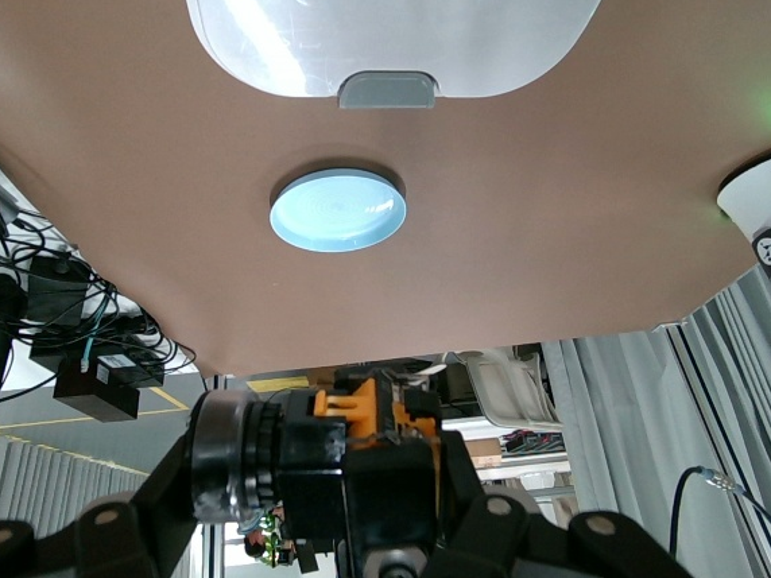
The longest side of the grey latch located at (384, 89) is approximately 0.065 m.
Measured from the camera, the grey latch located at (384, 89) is 0.339 m away.
